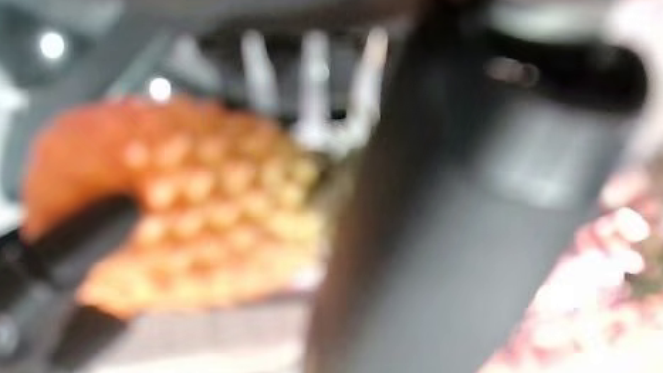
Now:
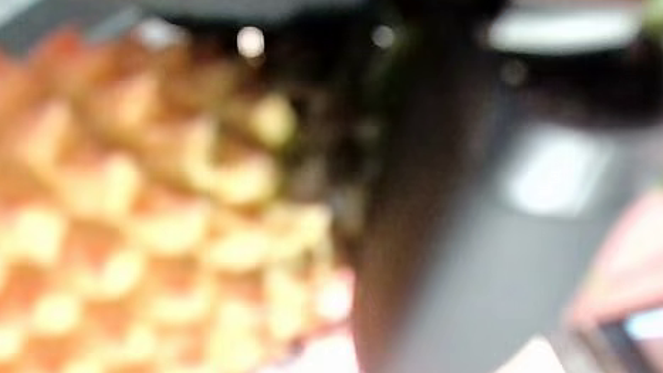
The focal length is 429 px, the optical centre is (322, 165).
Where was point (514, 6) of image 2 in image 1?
moved
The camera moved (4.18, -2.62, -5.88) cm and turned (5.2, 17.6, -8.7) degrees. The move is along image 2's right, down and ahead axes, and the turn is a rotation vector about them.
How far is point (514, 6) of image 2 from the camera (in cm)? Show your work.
In image 1: it moved, so can't triangulate
Estimated depth: about 5.4 cm
